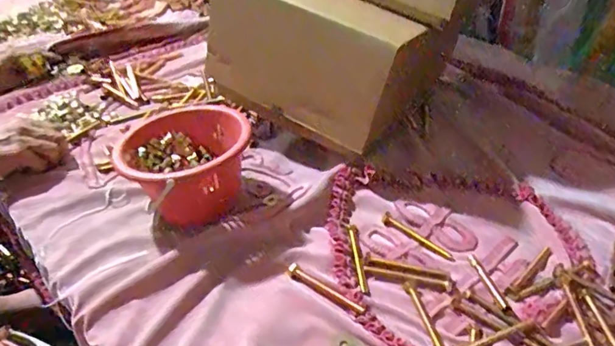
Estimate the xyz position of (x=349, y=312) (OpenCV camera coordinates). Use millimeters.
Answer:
(47, 157, 517)

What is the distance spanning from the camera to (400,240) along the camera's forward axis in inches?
24.01

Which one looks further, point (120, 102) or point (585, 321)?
point (120, 102)

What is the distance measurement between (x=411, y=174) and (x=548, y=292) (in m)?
0.233

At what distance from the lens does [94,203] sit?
65.7 centimetres

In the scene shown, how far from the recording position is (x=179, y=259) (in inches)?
22.01

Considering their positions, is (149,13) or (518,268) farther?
(149,13)

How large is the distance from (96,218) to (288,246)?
0.273m

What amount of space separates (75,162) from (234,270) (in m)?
0.337

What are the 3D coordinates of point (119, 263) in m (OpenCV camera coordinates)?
(-0.235, 0.113, 0.573)

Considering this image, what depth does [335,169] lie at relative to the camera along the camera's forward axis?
0.675 m

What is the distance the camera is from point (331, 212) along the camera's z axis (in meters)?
0.634

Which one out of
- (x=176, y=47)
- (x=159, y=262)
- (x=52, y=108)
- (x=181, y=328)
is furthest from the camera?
(x=176, y=47)

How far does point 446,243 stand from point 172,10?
1026 millimetres

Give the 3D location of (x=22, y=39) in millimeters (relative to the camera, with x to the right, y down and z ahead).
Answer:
(-627, -293, 1014)

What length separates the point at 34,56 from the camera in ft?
3.017

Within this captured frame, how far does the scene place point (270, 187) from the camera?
694mm

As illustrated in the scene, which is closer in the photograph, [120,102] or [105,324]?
[105,324]

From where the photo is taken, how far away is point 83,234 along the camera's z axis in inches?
24.26

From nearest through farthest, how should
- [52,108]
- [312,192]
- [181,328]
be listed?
[181,328] < [312,192] < [52,108]

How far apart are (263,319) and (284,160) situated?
28.8 centimetres

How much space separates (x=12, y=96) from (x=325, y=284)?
28.85 inches

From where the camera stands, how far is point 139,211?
0.645 metres
